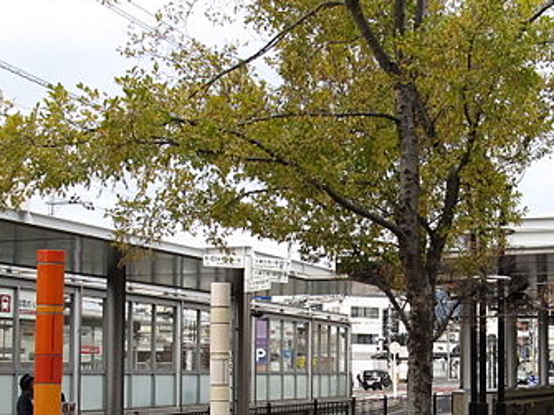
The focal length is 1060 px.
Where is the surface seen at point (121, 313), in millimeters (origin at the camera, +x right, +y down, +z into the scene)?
(-2519, 1729, 17424)

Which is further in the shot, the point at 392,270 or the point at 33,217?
the point at 33,217

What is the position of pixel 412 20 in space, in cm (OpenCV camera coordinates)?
(94, -128, 742)

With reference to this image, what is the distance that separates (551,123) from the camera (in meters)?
7.80

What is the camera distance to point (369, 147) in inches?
286

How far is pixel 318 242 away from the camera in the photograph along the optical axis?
7.65m

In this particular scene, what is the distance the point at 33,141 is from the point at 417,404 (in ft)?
9.29

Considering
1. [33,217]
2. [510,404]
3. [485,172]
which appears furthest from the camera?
[510,404]

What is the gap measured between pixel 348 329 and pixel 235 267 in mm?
24133

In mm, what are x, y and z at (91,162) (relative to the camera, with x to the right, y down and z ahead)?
(-1115, -263, 6585)

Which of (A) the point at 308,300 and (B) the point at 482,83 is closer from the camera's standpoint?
(B) the point at 482,83

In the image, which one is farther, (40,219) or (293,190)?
(40,219)

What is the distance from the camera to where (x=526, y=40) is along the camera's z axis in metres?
5.86

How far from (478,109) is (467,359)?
1463 centimetres

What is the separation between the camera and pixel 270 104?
7546 millimetres

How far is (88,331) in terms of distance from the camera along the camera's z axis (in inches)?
946

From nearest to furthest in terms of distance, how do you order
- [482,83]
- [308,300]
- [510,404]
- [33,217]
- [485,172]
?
[482,83] → [485,172] → [33,217] → [510,404] → [308,300]

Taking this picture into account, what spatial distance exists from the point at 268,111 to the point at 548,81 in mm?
2100

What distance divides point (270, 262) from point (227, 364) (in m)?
7.10

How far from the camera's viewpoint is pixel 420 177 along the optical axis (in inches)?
304

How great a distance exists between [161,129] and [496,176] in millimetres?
2440

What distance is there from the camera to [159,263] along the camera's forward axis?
57.4 feet

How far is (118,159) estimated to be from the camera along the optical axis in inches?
254
